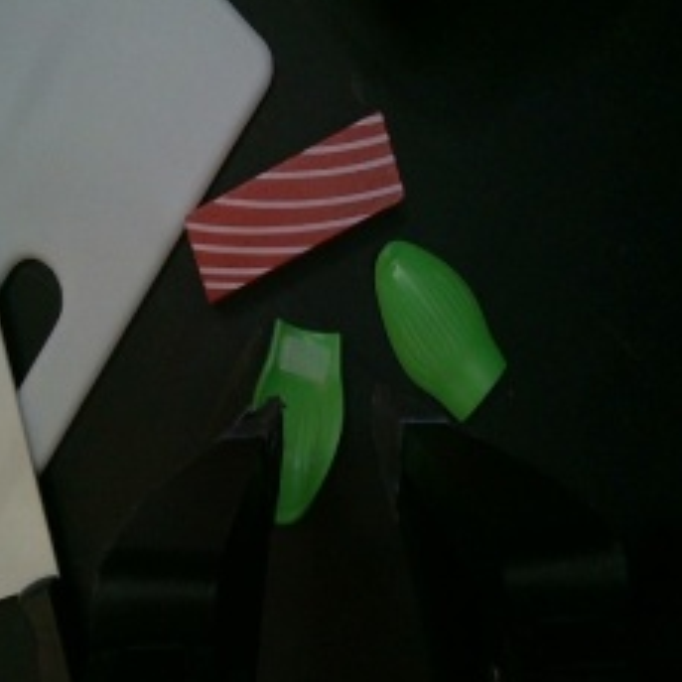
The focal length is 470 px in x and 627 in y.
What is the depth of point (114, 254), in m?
0.168
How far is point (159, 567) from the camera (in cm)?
7.2
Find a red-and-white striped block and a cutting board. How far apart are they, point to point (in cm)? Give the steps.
Red-and-white striped block: pixel (349, 177), depth: about 16.3 cm
Cutting board: pixel (78, 126), depth: about 16.7 cm
Difference across the image: about 9.8 cm
Depth difference = 16.7 - 16.3 = 0.4 cm
Straight-line distance = sqrt(difference across the image^2 + depth difference^2) = sqrt(9.8^2 + 0.4^2) = 9.8 cm
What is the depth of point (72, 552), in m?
0.175
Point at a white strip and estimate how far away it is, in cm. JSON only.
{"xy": [388, 189], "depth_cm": 16.4}
